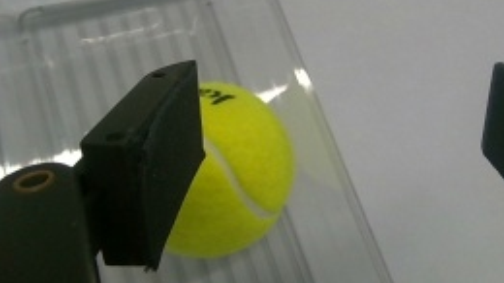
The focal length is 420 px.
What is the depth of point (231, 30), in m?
0.236
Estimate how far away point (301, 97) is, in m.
0.235
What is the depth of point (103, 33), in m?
0.213
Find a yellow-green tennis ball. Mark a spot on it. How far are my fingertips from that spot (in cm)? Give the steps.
Where the fingertips would meet: at (338, 91), depth ~ 11.2 cm
Yellow-green tennis ball: at (241, 185), depth ~ 15.9 cm
Ahead = object depth - fingertip depth = 15.9 - 11.2 = 4.7 cm
Right of the fingertips ~ -3.2 cm
Down from the fingertips ~ 3.6 cm
Straight-line distance = sqrt(ahead**2 + right**2 + down**2) = sqrt(4.7**2 + (-3.2)**2 + 3.6**2) = 6.7 cm
